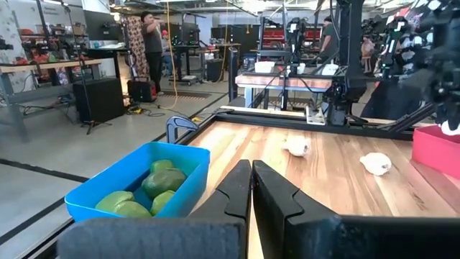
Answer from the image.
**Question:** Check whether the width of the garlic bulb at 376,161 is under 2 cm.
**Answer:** no

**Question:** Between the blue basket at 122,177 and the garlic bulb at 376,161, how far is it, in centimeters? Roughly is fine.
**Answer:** 45 cm

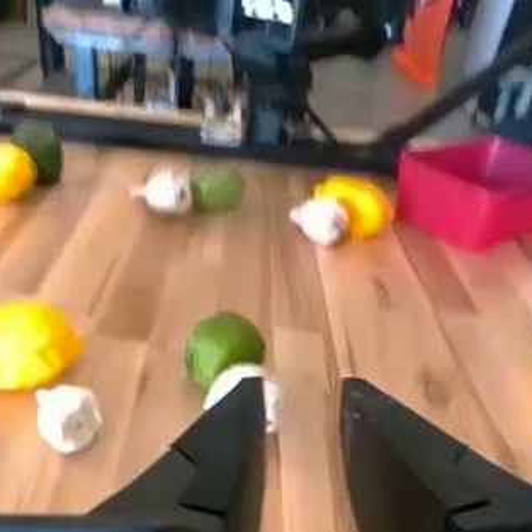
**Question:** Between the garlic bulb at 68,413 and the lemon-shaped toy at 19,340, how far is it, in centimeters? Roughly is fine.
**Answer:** 6 cm

